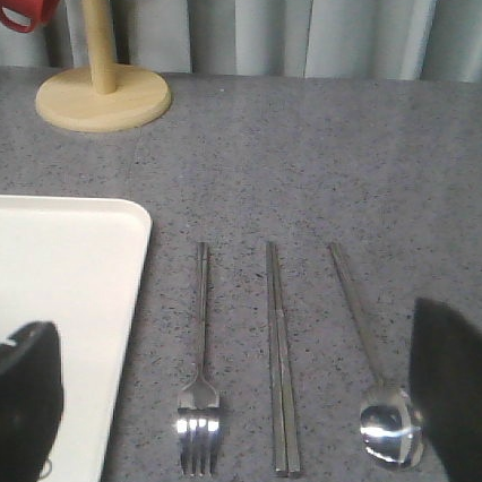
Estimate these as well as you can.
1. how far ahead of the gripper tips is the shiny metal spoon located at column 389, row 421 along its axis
16.6cm more.
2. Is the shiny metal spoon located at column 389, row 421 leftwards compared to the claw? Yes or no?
no
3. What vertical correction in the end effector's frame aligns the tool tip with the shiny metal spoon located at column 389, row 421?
Shift 16.2cm down.
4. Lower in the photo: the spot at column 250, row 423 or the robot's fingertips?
In the photo, the spot at column 250, row 423 appears lower than the robot's fingertips.
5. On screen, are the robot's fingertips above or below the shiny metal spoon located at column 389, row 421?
The robot's fingertips appear above the shiny metal spoon located at column 389, row 421 in the picture.
